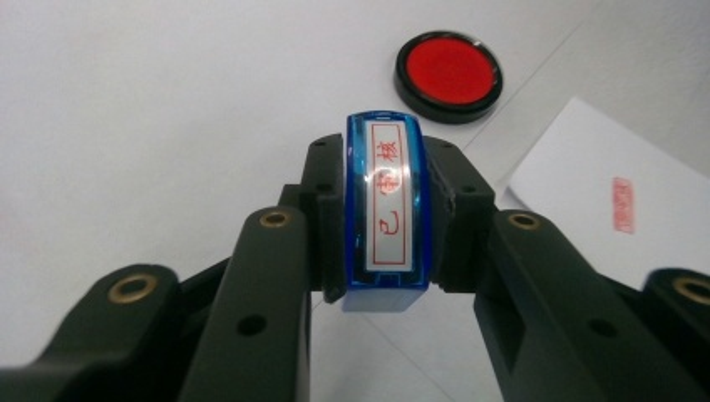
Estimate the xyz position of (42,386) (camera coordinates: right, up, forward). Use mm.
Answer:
(-33, -20, 39)

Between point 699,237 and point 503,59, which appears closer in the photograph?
point 699,237

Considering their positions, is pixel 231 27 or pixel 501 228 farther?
pixel 231 27

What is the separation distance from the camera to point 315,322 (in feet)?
0.536

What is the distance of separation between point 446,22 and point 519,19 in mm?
59

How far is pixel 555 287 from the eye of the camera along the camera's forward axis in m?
0.060

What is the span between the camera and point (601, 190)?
20.7 cm

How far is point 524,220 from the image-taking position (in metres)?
0.081

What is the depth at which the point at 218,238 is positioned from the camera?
0.580ft

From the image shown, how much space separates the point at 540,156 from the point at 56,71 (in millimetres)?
292

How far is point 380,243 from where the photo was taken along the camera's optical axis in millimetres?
96

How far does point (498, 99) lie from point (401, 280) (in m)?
0.179

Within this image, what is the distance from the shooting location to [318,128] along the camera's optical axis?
21.1 centimetres

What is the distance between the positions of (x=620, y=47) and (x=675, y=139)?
8.2 centimetres

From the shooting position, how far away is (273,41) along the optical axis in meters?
0.239

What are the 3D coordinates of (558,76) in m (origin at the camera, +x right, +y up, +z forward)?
(0.140, 0.085, 0.246)

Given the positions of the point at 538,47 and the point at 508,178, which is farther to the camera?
the point at 538,47

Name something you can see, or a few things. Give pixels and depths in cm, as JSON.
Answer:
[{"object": "blue stamp", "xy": [385, 208], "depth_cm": 9.6}, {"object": "white paper sheet", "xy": [603, 201], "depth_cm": 20.4}]
